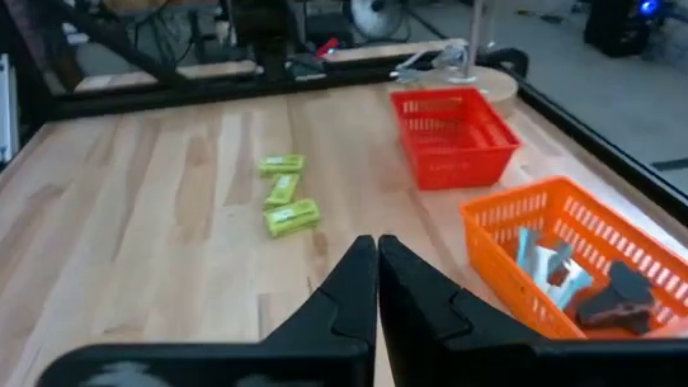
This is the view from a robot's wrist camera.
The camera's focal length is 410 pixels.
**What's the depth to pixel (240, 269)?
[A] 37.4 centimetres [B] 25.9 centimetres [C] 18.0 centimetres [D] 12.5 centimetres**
[A]

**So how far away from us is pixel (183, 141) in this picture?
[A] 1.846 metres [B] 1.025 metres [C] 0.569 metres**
[C]

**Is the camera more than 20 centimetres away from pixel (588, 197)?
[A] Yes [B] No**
[A]

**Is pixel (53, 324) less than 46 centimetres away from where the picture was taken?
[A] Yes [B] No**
[A]

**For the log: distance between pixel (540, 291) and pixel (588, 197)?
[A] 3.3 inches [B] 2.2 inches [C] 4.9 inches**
[C]

